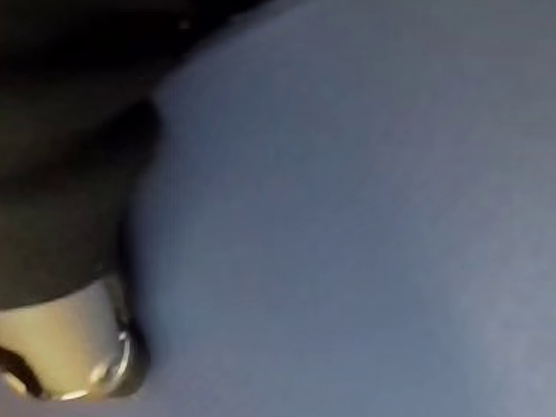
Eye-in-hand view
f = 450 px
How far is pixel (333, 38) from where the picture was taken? Approx. 5.0 centimetres
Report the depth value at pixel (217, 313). Approx. 7.5 centimetres
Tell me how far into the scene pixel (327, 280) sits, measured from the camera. Approx. 6.1 centimetres
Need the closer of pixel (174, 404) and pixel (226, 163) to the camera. Pixel (226, 163)
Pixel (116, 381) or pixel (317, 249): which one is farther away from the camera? Pixel (116, 381)
